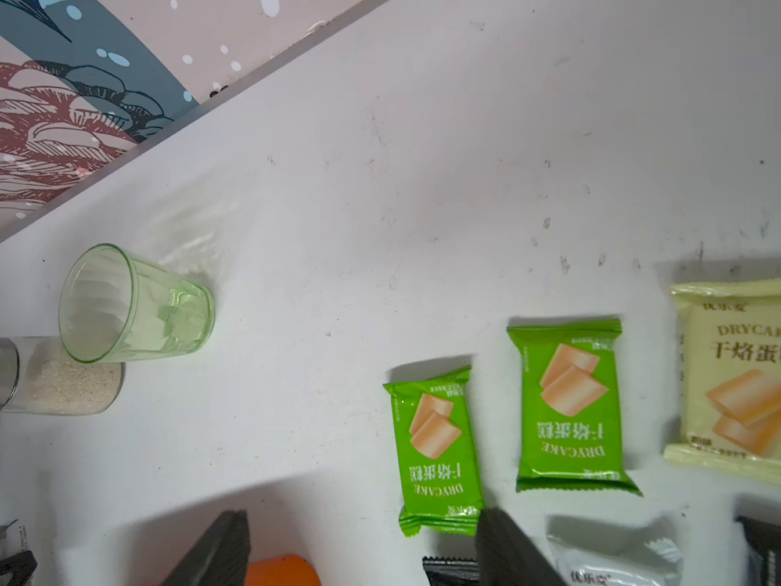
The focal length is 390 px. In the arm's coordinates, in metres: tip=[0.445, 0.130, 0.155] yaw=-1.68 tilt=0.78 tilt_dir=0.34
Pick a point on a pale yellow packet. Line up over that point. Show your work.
Pale yellow packet: pixel (750, 384)
Spot straight below the gripper: (453, 459)
Gap right in the image ≈ 0.129 m
Gap up in the image ≈ 0.036 m
Image right, in the arm's axes = (cos(yaw), sin(yaw)) = (cos(-1.68), sin(-1.68)) = (-0.109, -0.994)
Image up, in the arm's axes = (-sin(yaw), cos(yaw)) = (0.994, -0.109)
Move = gap right × image right + gap up × image up = 0.129 × (-0.109, -0.994) + 0.036 × (0.994, -0.109) = (0.022, -0.132) m
Target = tip + move = (0.445, 0.130) + (0.022, -0.132) = (0.467, -0.002) m
Distance to move = √(0.022² + (-0.132)²) = 0.134 m
Lined up before moving (within 0.02 m)? 0.134 ≥ 0.02, so no
